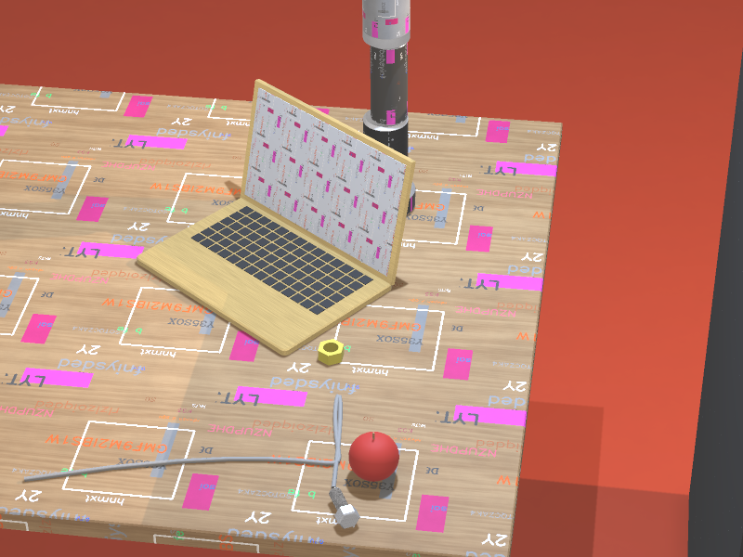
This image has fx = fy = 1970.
Operator: Measured from the camera, is the point at 310,93 farther than the bolt at 344,510?
Robot: Yes.
Operator: How far apart, point to point, are the point at 310,93 and the can at 389,85?
Robot: Roughly 1.92 metres.
Operator: Not the pixel distance, the real one: how far is the point at 122,330 from the bolt at 344,510?
Robot: Roughly 0.49 metres.
Operator: quick q: the can at 389,85 under 1.8 metres from the cam?
Robot: No.
